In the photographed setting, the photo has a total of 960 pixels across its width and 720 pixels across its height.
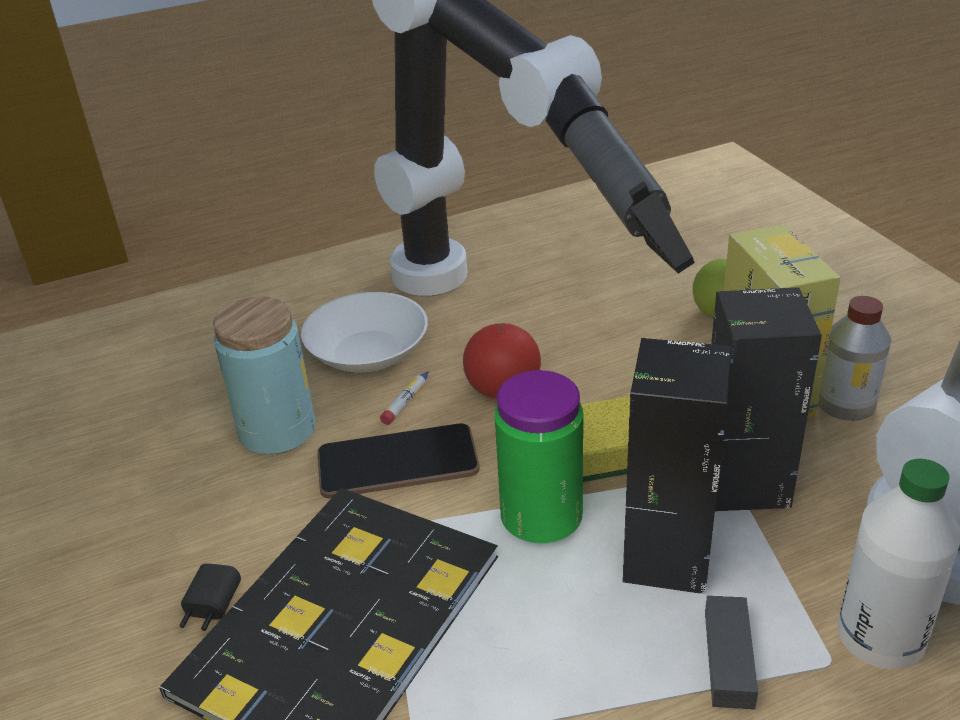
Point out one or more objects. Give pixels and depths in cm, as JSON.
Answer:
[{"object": "plug", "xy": [210, 593], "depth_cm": 84.7}, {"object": "jar", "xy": [264, 374], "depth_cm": 95.1}]

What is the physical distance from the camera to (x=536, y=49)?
3.331ft

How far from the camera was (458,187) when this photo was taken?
119.3 centimetres

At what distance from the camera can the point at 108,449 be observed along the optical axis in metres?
1.036

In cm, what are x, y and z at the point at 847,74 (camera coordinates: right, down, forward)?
(134.4, -104.4, 375.9)

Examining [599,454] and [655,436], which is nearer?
[655,436]

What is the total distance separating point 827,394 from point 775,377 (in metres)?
0.210

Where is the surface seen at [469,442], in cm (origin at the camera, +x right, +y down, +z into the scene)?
(-1.0, 8.0, 100.1)

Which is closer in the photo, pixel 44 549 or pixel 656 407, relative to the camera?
pixel 656 407

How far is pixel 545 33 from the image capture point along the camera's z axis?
4.283m

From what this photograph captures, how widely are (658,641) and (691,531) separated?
0.091m

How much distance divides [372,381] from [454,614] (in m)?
0.337

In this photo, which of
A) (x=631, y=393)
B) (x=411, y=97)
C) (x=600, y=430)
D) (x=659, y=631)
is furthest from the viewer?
(x=411, y=97)

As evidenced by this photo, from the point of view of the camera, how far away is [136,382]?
1124 mm

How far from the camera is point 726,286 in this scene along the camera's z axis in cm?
101.9

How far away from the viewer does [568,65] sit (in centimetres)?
101.2

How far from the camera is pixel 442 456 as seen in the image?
0.987 metres

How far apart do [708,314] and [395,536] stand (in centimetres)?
45.8
